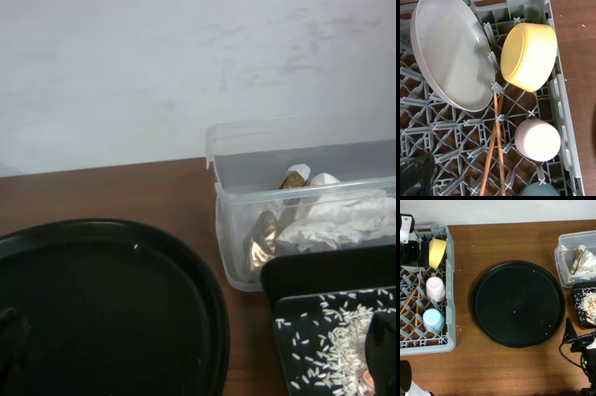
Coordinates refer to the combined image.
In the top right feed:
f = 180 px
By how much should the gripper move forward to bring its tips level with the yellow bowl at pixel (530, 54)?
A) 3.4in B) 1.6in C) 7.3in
C
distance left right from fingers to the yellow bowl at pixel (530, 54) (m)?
Right 0.012m.
